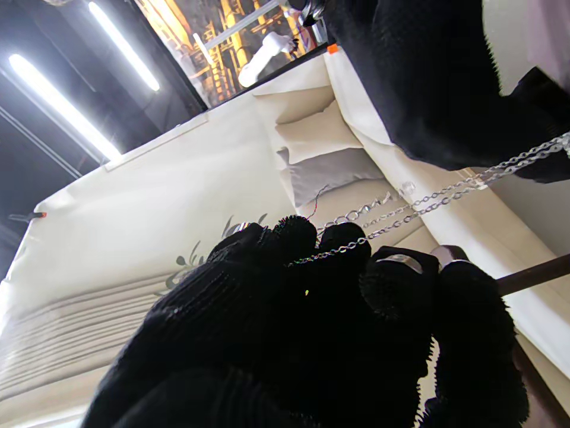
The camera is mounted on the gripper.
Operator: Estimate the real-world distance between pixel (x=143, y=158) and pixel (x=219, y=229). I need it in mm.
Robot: 430 mm
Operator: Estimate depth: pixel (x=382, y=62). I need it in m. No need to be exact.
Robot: 0.14 m
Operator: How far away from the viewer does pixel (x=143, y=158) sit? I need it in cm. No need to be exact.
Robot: 98 cm
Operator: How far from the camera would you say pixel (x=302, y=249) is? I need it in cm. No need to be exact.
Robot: 11 cm
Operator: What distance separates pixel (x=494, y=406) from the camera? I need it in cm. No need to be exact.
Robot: 9 cm
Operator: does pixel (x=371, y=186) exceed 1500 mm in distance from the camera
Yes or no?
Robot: no
